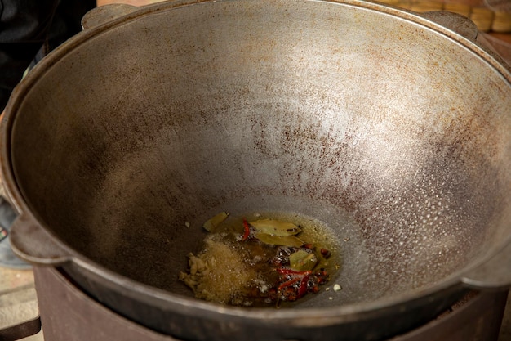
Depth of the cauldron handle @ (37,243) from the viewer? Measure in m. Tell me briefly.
About 1.00 meters from the camera.
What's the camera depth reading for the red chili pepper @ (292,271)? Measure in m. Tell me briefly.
About 1.31 meters.
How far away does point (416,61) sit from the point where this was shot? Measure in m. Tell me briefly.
Close to 1.37 meters.
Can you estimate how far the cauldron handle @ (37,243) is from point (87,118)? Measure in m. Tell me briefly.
They're about 0.34 meters apart.
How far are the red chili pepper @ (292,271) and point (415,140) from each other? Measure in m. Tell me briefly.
Looks like 0.27 meters.
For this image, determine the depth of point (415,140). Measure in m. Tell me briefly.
Point (415,140) sits about 1.37 meters away.
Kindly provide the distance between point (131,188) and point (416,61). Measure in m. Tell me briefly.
It comes to 0.47 meters.
